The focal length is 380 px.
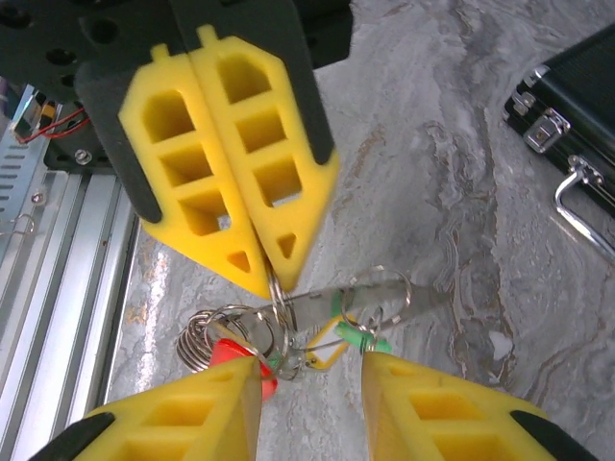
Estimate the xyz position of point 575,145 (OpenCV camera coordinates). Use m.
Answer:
(0.240, -0.077, 0.335)

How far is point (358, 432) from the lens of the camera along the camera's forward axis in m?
0.257

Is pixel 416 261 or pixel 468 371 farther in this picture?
pixel 416 261

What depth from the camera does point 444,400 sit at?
0.236 ft

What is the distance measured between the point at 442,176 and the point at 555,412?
0.211 meters

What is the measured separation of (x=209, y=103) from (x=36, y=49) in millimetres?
47

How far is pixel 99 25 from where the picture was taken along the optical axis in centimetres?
8.7

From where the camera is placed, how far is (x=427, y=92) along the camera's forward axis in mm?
405

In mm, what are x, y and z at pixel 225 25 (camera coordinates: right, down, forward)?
(-19, -46, 83)

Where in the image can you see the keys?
(356, 335)

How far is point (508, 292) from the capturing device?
310 millimetres

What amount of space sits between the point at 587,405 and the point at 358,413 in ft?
0.561

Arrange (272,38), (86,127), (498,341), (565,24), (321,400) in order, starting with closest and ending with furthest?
(272,38)
(321,400)
(498,341)
(86,127)
(565,24)

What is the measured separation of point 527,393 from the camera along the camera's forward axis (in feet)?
0.904

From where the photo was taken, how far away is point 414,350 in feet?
0.933

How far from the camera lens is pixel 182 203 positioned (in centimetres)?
9.1

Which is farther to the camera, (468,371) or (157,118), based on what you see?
(468,371)

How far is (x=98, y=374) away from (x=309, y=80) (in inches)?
10.58
